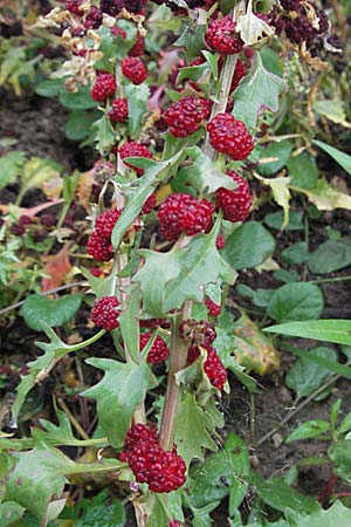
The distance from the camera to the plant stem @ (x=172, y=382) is 0.293 metres.
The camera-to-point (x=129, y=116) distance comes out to 0.366 metres.
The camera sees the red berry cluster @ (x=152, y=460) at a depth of 0.290 metres.
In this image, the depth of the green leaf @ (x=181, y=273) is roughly 0.268 metres.
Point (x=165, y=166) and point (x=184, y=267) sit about 0.030 metres from each other.
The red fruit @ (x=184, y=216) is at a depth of 0.271 metres.
